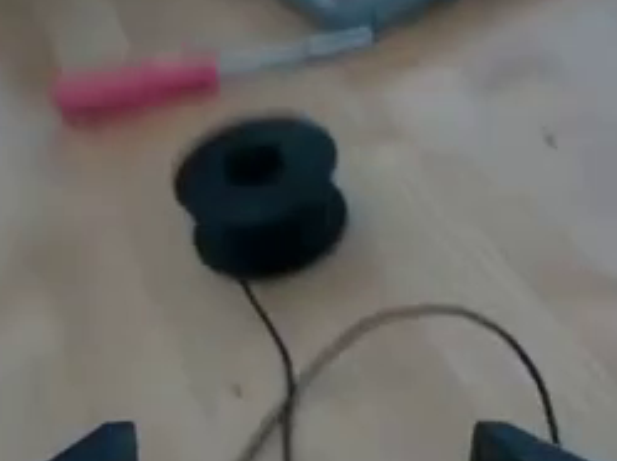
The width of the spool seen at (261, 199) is 5.6cm.
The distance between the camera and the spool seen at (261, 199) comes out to 30.5cm.
